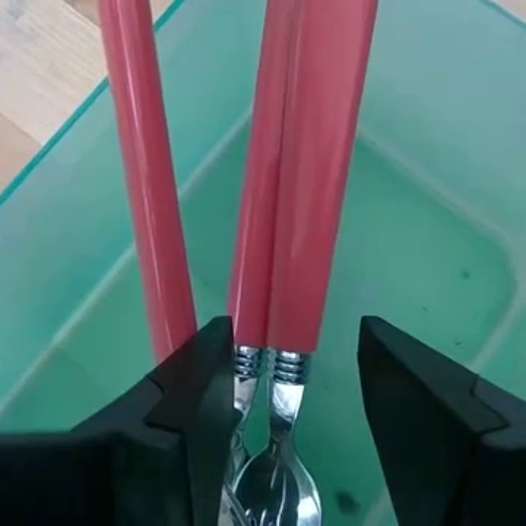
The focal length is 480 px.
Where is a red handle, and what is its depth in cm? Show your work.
Location: (336, 21)
Opposite edges: (280, 168), (347, 178)
Size in pixels = √((347 − 280)² + (178 − 168)²) = 68 px
Actual size ≈ 1.4 cm
Distance from the camera = focal length × actual size / size in pixels = 480 × 1.4 / 68 = 9.9 cm
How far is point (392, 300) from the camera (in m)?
0.155
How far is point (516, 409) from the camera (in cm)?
6.4
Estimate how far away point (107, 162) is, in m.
0.163
